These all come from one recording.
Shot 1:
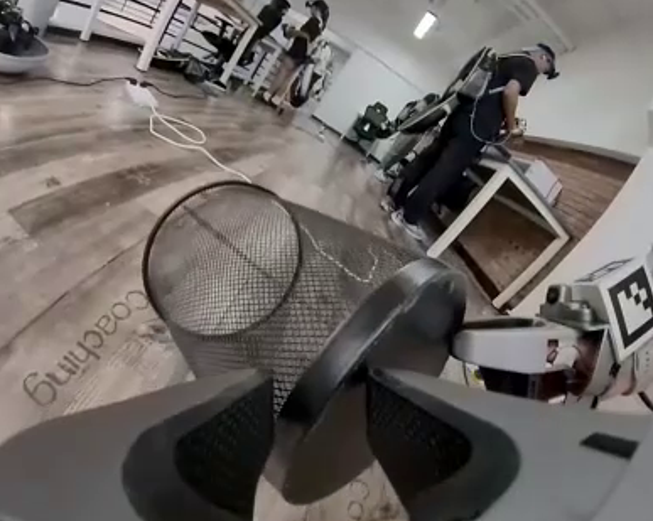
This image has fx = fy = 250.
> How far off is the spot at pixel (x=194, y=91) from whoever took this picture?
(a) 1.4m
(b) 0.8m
a
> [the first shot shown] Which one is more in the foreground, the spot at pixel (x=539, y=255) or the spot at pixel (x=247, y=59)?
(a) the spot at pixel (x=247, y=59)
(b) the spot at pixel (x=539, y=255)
b
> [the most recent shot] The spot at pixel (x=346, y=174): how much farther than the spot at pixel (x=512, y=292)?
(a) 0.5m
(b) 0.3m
a
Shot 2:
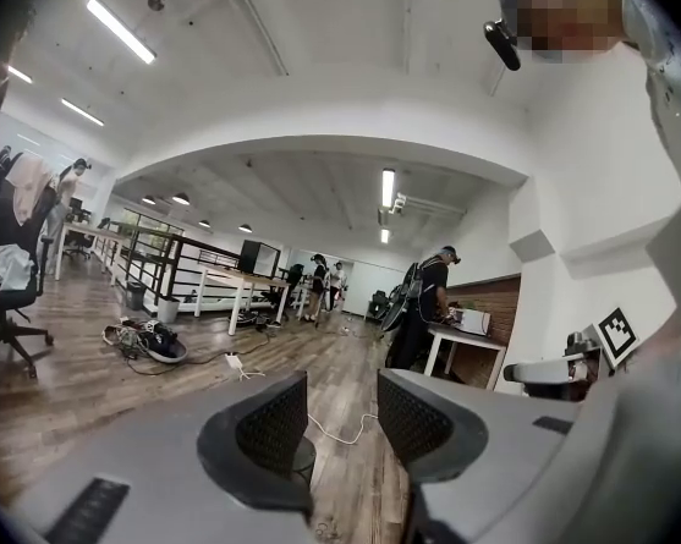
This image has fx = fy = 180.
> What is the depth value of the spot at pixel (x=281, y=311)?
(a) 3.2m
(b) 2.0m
a
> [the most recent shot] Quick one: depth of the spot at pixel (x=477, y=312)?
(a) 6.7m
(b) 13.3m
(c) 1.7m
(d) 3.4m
c
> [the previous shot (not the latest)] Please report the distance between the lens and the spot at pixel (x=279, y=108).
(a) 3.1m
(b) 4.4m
a
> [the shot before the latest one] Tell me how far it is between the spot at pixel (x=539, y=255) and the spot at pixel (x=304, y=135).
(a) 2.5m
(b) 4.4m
a
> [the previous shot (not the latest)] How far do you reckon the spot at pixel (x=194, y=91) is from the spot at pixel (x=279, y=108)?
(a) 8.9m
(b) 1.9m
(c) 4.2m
b
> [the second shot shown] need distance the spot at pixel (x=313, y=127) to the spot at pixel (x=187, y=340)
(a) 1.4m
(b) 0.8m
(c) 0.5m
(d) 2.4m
d
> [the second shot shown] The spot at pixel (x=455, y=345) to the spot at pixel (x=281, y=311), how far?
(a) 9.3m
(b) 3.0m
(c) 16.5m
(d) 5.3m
b
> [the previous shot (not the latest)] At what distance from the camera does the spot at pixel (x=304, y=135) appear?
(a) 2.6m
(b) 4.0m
a
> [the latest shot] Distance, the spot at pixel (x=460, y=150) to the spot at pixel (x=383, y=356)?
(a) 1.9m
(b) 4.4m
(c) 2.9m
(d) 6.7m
c
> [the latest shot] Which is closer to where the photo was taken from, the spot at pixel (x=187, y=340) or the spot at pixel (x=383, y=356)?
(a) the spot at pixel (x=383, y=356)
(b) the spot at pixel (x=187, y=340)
b
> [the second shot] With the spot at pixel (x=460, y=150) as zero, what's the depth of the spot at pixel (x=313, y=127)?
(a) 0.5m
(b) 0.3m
b
